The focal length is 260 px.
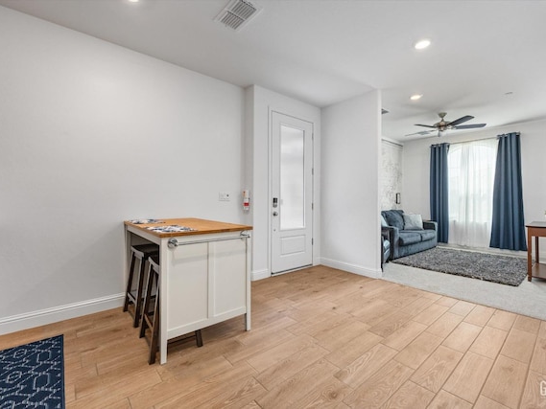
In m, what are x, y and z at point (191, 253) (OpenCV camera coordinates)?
(-0.60, 0.36, 1.88)

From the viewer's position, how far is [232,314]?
2124mm

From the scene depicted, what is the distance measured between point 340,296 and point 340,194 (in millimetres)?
1755

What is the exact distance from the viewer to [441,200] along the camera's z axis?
648cm

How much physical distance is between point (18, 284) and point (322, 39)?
11.7 ft

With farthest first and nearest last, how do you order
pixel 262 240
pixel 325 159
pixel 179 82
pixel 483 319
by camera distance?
pixel 325 159, pixel 262 240, pixel 179 82, pixel 483 319

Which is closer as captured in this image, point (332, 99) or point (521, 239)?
point (332, 99)

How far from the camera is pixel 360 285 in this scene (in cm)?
343

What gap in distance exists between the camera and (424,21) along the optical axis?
7.61 feet

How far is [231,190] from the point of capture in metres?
3.56

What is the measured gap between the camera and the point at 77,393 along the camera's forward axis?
1488mm

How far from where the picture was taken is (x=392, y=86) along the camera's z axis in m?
3.69

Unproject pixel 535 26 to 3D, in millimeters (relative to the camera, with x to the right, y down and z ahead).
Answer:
(2391, -1625, 2372)

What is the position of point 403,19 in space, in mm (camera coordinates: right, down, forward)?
(1153, -1638, 2294)

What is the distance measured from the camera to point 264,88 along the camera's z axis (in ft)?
12.1

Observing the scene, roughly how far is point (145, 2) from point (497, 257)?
6.82 meters

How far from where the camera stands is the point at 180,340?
6.78 feet

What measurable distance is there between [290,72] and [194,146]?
1518 millimetres

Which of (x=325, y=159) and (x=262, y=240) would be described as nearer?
(x=262, y=240)

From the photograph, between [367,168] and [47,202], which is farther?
[367,168]

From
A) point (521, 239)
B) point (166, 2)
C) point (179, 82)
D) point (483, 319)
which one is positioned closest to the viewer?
point (166, 2)

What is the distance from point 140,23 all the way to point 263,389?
10.1ft

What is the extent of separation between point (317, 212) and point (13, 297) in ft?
12.5
